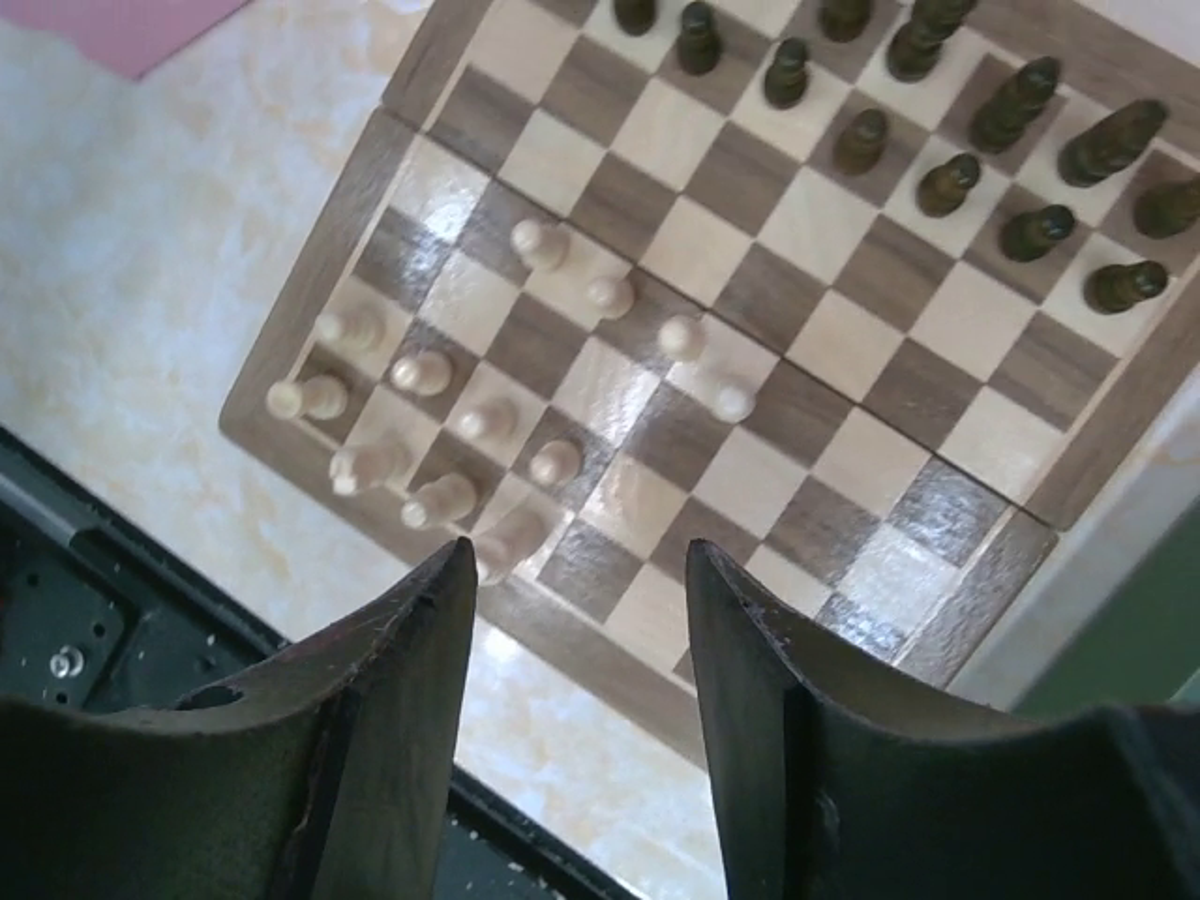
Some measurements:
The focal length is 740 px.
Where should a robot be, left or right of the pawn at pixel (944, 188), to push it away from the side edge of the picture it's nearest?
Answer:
Right
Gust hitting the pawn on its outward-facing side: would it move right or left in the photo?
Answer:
Left
